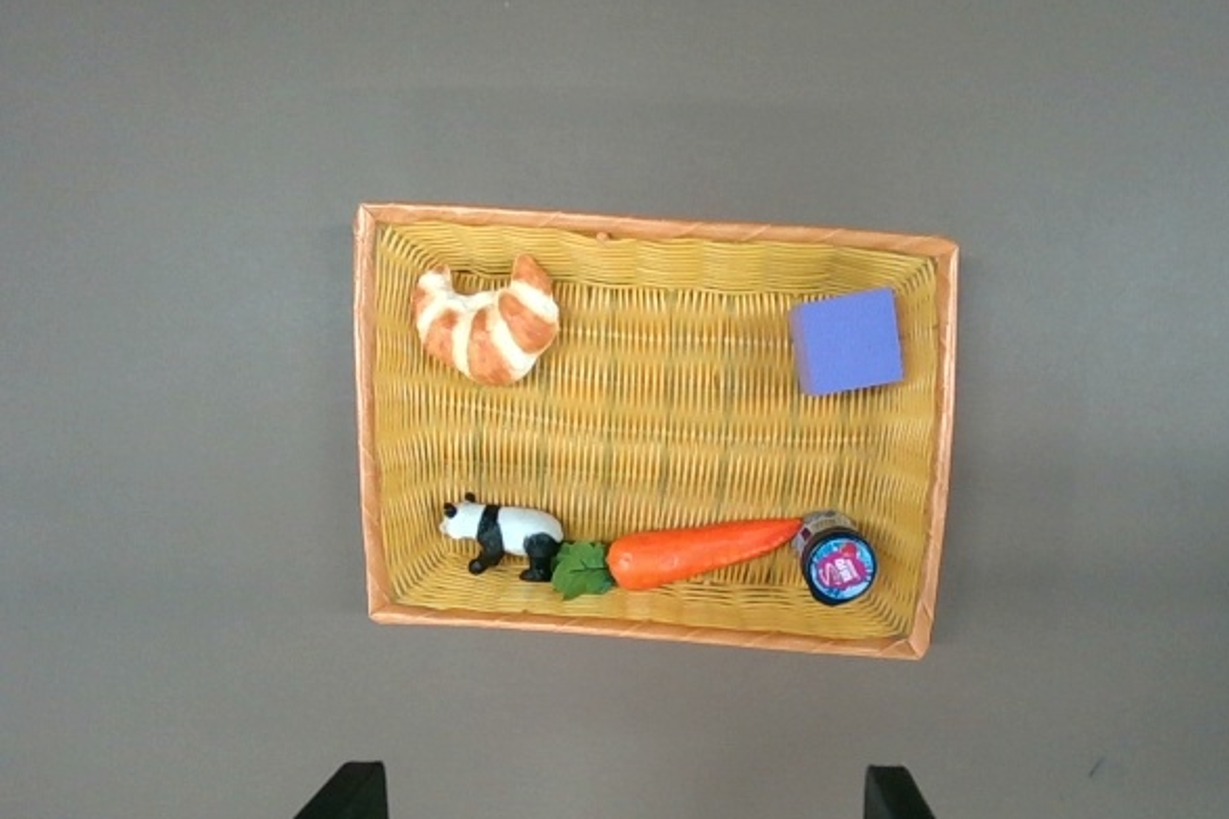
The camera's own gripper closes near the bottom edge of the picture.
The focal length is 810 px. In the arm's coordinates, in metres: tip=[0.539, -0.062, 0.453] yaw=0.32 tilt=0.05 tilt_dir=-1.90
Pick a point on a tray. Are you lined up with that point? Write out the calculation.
Tray: pixel (652, 231)
Where the gripper would land: (680, 515)
Error right in the picture ≈ -0.015 m
Error up in the picture ≈ 0.194 m
Picture right, in the arm's axes = (cos(yaw), sin(yaw)) = (cos(0.32), sin(0.32)) = (0.949, 0.315)
Picture up, in the arm's axes = (-sin(yaw), cos(yaw)) = (-0.315, 0.949)
Move = error right * picture right + error up * picture up = -0.015 * (0.949, 0.315) + 0.194 * (-0.315, 0.949) = (-0.075, 0.179) m
New position = tip + move = (0.539, -0.062) + (-0.075, 0.179) = (0.464, 0.117) m
Distance to move = sqrt((-0.075)^2 + 0.179^2) = 0.194 m
Lined up (within 0.02 m)? 0.194 >= 0.02, so no
